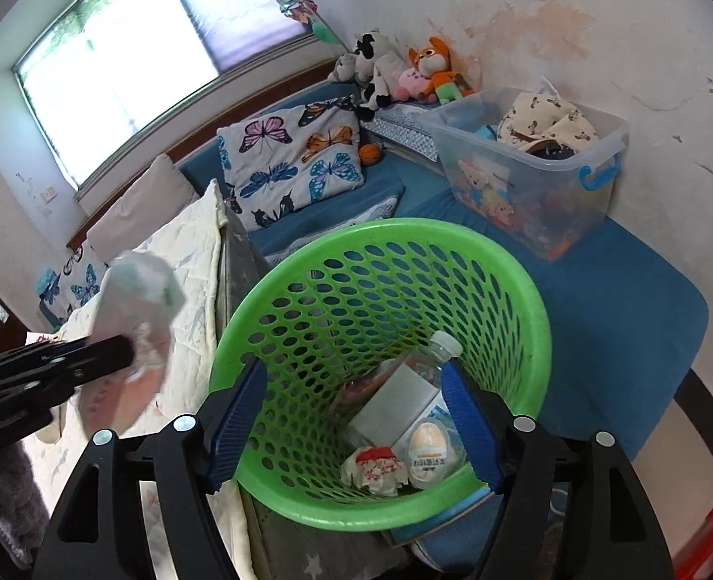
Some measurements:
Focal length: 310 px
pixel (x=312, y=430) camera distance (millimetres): 318
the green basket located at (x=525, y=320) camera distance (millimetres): 180
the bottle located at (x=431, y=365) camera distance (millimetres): 328
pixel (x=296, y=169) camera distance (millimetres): 1080
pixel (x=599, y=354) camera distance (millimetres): 382
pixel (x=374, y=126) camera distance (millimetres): 1092
